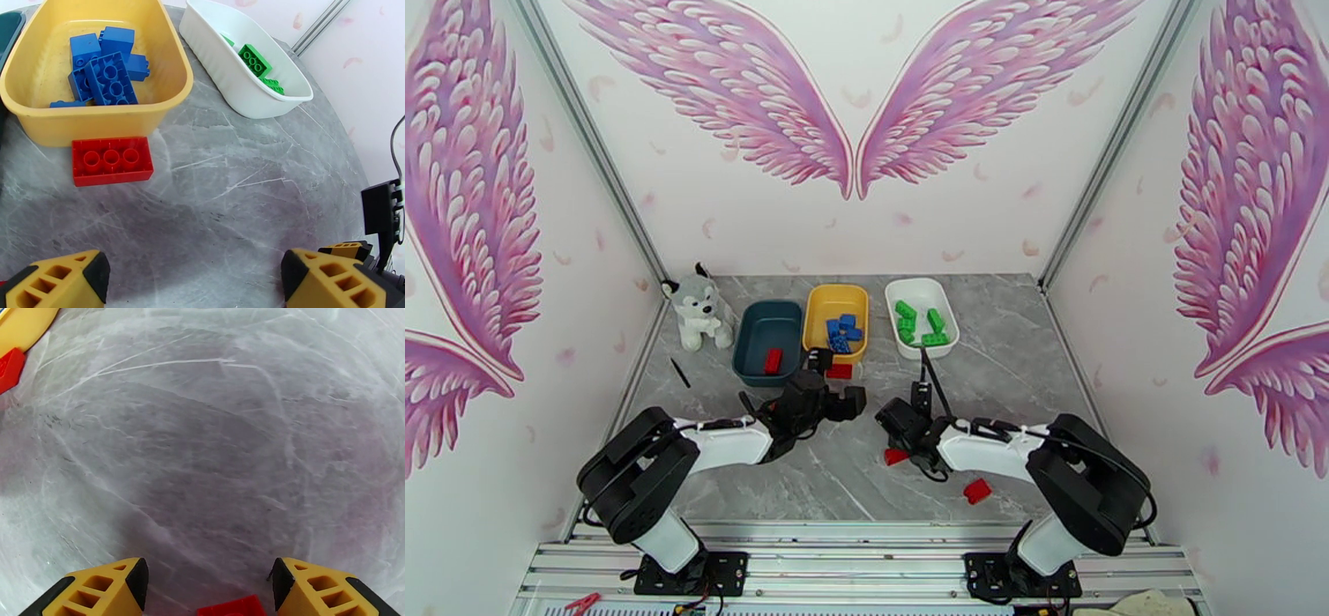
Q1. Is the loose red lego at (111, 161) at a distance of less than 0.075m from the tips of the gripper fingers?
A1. No.

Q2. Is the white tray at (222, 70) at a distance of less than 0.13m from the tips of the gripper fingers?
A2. No.

